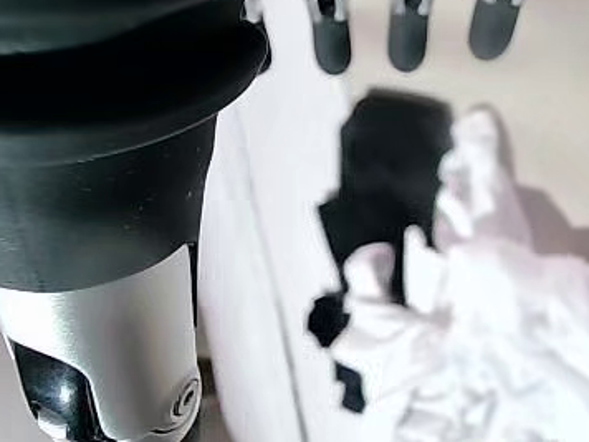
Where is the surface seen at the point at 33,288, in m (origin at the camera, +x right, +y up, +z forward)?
(-0.031, -0.008, 0.067)

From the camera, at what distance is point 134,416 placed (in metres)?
0.084

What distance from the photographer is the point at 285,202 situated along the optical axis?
2.351 ft

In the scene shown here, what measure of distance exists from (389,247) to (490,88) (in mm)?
190

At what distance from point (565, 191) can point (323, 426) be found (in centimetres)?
55.1

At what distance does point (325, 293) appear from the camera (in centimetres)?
67.3

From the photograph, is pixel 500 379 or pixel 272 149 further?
pixel 272 149

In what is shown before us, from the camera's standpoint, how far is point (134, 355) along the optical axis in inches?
3.07

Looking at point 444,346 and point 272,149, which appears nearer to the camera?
point 444,346

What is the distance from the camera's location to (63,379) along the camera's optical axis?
0.076 m

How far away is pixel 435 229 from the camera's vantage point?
46.6 centimetres

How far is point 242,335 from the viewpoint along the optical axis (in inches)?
38.37

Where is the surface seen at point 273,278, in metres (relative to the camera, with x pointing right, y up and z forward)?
(-0.029, -0.087, 0.815)

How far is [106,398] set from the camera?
3.12 inches

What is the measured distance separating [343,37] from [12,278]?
0.132 m

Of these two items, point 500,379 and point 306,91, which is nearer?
point 500,379

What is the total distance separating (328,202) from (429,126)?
0.603 feet

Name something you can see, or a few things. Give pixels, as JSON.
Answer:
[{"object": "white garment", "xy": [540, 406]}, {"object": "black garment", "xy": [391, 164]}]
